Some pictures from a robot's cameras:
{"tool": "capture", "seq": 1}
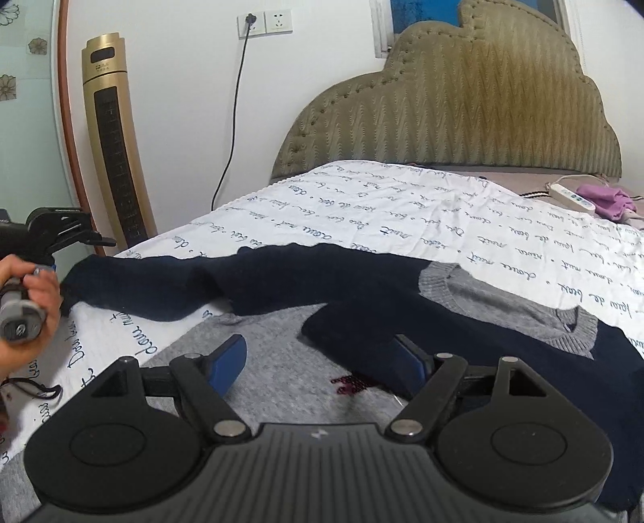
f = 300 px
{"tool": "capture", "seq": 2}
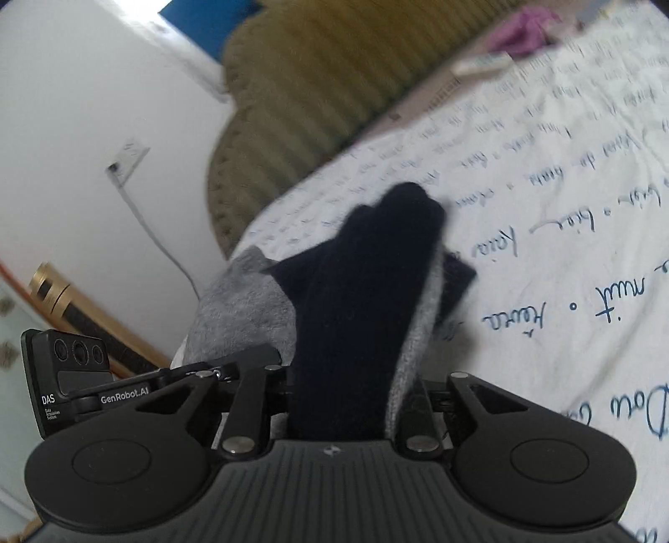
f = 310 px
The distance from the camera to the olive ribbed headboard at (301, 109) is 865 mm.
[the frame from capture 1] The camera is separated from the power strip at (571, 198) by 625 mm.
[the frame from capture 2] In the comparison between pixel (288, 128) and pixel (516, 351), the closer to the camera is pixel (516, 351).
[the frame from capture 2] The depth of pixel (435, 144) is 381 mm.
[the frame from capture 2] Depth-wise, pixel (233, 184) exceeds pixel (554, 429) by 856 mm.
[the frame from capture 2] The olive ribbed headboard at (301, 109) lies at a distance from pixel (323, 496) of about 1008 mm.
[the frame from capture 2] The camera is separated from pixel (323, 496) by 43 mm.
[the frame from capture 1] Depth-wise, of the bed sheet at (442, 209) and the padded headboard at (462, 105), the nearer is the bed sheet.
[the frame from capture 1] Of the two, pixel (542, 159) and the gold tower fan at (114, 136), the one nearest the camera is the gold tower fan at (114, 136).
